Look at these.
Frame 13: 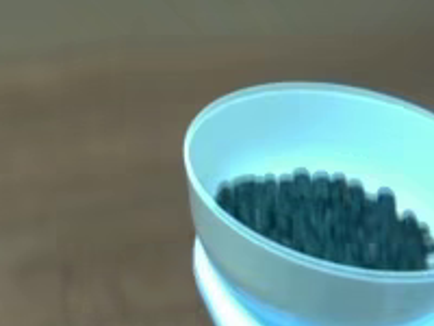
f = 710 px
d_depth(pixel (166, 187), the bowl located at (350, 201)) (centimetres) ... 7.0
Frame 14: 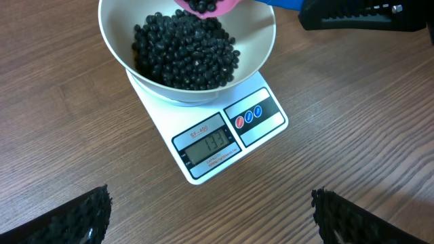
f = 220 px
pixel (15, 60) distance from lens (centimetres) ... 27.0
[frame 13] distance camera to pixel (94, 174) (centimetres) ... 52.6
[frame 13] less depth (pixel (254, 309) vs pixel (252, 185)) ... pixel (254, 309)
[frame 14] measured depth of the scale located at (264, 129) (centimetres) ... 28.1
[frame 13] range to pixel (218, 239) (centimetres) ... 36.3
